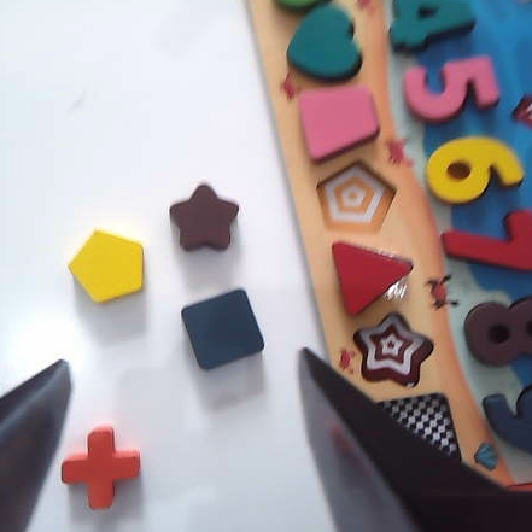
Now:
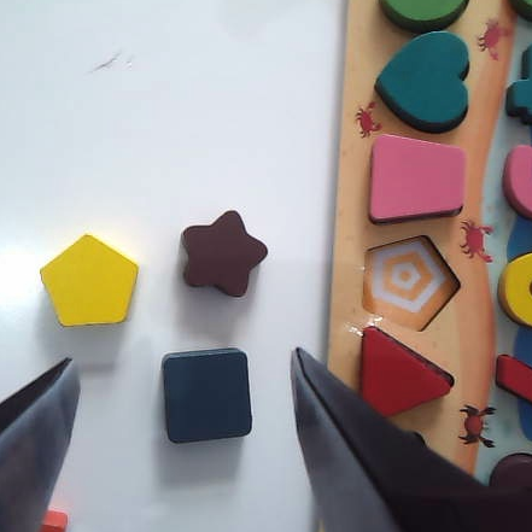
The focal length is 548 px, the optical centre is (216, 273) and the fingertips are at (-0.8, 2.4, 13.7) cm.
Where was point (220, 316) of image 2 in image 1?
[217, 266]
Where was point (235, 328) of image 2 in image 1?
[232, 272]
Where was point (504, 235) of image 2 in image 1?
[419, 141]
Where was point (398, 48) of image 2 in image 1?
[297, 27]
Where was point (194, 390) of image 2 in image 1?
[211, 327]
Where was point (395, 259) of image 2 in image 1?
[341, 186]
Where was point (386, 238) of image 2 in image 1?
[329, 171]
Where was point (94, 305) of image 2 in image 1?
[116, 282]
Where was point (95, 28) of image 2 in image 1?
[63, 78]
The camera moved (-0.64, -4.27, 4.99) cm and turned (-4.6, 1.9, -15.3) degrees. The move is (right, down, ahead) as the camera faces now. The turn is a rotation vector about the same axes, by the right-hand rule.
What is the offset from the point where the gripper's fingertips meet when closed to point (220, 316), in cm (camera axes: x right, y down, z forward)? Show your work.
Match in image 1: (217, 266)
Lens distortion: small
Without the rotation = (217, 266) rotated by (4.6, -1.9, 15.3) degrees = (207, 220)
Disparity in y = 220 − 316 = -96 px
Pixels from centre = 220 − 273 = -53 px
Depth = (focal length × move down − pixels from centre × move ahead) ÷ disparity = (548 × (-4.27) − (-53) × 4.99) ÷ (-96) = (-2339.96 − (-264.47)) ÷ (-96) = -2075.49 ÷ (-96) = 21.6 cm
Right of the camera = (x − centre x) × depth ÷ focal length = (220 − 216) × 21.6 ÷ 548 = 0.2 cm
Down from the camera = (y − centre y) × depth ÷ focal length = (316 − 273) × 21.6 ÷ 548 = 1.7 cm
Offset = (right, down, depth) − fingertips = (0.2, 1.7, 21.6) − (-0.8, 2.4, 13.7) = (1.0, -0.7, 7.9) cm
Between the fingers? no
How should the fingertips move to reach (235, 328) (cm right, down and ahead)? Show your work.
Match in image 1: (232, 272)
Lens distortion: small
Without the rotation = (232, 272) rotated by (4.6, -1.9, 15.3) degrees = (220, 230)
Disparity in y = 230 − 328 = -98 px
Pixels from centre = 230 − 273 = -43 px
Depth = (focal length × move down − pixels from centre × move ahead) ÷ disparity = (548 × (-4.27) − (-43) × 4.99) ÷ (-98) = (-2339.96 − (-214.57)) ÷ (-98) = -2125.39 ÷ (-98) = 21.7 cm
Right of the camera = (x − centre x) × depth ÷ focal length = (235 − 216) × 21.7 ÷ 548 = 0.8 cm
Down from the camera = (y − centre y) × depth ÷ focal length = (328 − 273) × 21.7 ÷ 548 = 2.2 cm
Offset = (right, down, depth) − fingertips = (0.8, 2.2, 21.7) − (-0.8, 2.4, 13.7) = (1.6, -0.2, 8.0) cm
Between the fingers? no
